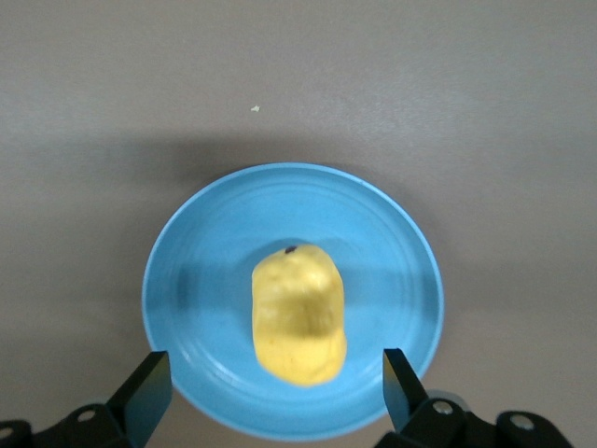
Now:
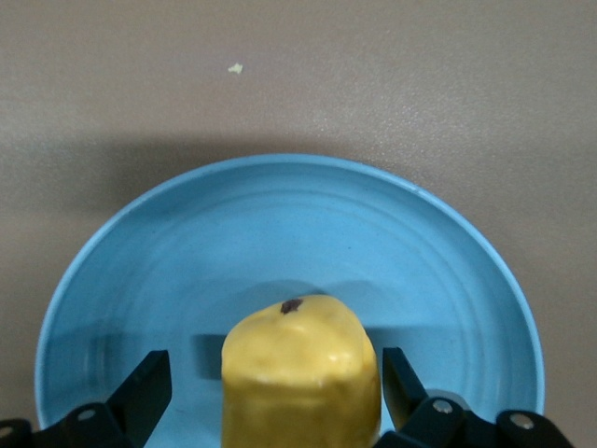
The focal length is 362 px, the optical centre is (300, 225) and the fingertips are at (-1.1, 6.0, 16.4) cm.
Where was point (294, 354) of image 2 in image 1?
[292, 273]
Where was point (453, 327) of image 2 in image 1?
[394, 267]
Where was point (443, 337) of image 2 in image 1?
[388, 273]
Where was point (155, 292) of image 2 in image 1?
[208, 246]
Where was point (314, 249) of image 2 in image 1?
[306, 219]
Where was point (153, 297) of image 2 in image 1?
[207, 249]
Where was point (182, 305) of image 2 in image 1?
[224, 254]
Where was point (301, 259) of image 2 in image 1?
[298, 224]
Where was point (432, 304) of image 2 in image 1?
[380, 253]
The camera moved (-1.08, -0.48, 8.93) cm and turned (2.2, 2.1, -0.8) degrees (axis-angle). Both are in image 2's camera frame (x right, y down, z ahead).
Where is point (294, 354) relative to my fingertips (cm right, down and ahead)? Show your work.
Match in image 1: (292, 273)
Lens distortion: small
Without the rotation = (292, 273) rotated by (-2.2, -2.1, 0.8) degrees = (278, 287)
Parallax in y = 287 − 354 = -67 px
Pixels from centre = 287 − 225 = 62 px
Depth = (focal length × move down − pixels from centre × move ahead) / parallax = (362 × (-0.48) − 62 × 8.93) / (-67) = (-173.76 − 553.66) / (-67) = -727.42 / (-67) = 10.9 cm
Right of the camera = (x − centre x) × depth / focal length = (294 − 300) × 10.9 / 362 = -0.2 cm
Down from the camera = (y − centre y) × depth / focal length = (354 − 225) × 10.9 / 362 = 3.9 cm
From the fingertips = (right, down, depth) − fingertips = (-0.2, 3.9, 10.9) − (-1.1, 6.0, 16.4) = (0.9, -2.1, -5.5) cm
Would the fingertips close on that exact spot? no
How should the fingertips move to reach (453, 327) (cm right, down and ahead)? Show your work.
Match in image 1: (394, 267)
Lens distortion: small
Without the rotation = (394, 267) rotated by (-2.2, -2.1, 0.8) degrees = (380, 282)
Parallax in x = 380 − 453 = -73 px
Pixels from centre = 380 − 300 = 80 px
Depth = (focal length × move right − pixels from centre × move ahead) / parallax = (362 × (-1.08) − 80 × 8.93) / (-73) = (-390.96 − 714.4) / (-73) = -1105.36 / (-73) = 15.1 cm
Right of the camera = (x − centre x) × depth / focal length = (453 − 300) × 15.1 / 362 = 6.4 cm
Down from the camera = (y − centre y) × depth / focal length = (327 − 225) × 15.1 / 362 = 4.3 cm
From the fingertips = (right, down, depth) − fingertips = (6.4, 4.3, 15.1) − (-1.1, 6.0, 16.4) = (7.5, -1.7, -1.3) cm
Would the fingertips close on that exact spot? no
